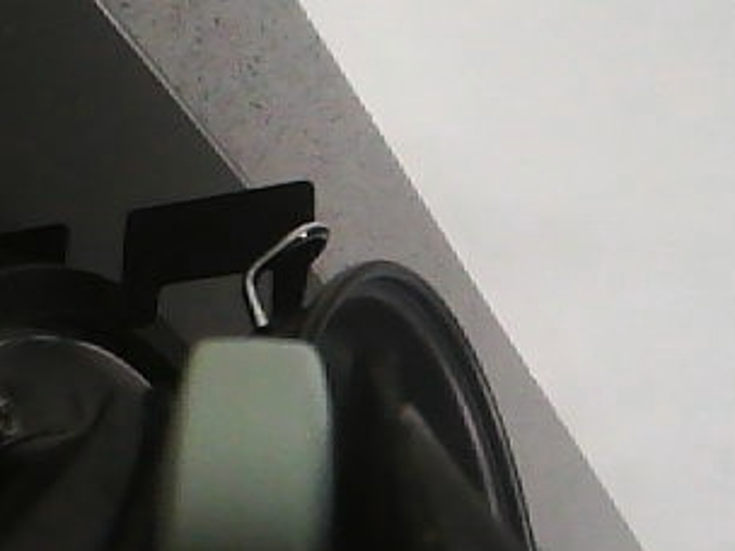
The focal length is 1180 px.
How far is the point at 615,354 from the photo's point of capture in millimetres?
657

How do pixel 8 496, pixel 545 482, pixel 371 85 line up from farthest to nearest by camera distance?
1. pixel 545 482
2. pixel 371 85
3. pixel 8 496

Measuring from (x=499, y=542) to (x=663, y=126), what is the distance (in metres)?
0.421

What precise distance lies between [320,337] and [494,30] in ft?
0.818

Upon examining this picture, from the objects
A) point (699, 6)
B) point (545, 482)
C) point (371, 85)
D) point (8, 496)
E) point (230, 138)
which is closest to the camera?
point (8, 496)

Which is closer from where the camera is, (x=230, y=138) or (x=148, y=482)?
(x=148, y=482)

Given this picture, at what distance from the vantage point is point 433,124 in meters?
0.503

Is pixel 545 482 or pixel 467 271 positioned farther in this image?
pixel 545 482

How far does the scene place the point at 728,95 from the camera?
0.468 meters

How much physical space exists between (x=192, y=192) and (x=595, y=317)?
0.330 meters

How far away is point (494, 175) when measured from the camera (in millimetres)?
529

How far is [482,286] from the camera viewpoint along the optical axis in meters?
0.612

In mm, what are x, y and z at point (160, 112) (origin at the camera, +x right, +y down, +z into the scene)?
(-59, -47, 335)

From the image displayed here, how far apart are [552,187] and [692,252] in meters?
0.080

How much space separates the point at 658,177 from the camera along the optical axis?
51.8 cm

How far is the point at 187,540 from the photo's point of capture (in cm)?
9.9

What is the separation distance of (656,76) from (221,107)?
0.181 m

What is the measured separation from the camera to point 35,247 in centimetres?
27.6

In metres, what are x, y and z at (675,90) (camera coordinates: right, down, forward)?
(0.119, -0.072, 0.469)

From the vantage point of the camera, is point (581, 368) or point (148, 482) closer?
point (148, 482)

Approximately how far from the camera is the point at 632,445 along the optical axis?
75.7 centimetres

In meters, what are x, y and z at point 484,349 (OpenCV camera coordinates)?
(0.059, 0.037, 0.608)

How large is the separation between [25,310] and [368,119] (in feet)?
0.888
